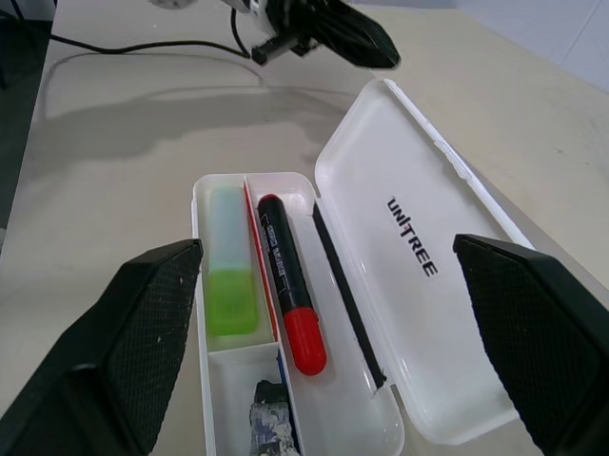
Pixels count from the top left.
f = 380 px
Q: Can you estimate how far the highlighter at x=229, y=275 is from the red marker at x=290, y=287 (centimetres)?
A: Roughly 4 centimetres.
Q: In this picture, how far from the camera is the highlighter at x=229, y=275 (centimetres)?
A: Roughly 22 centimetres.
Q: In this image, is the red marker at x=290, y=287 narrower than 3 centimetres? (yes/no)
A: Yes.
Q: Please tell me the depth of the red marker at x=290, y=287 as seen from the camera. (in centimetres)
A: Roughly 22 centimetres.
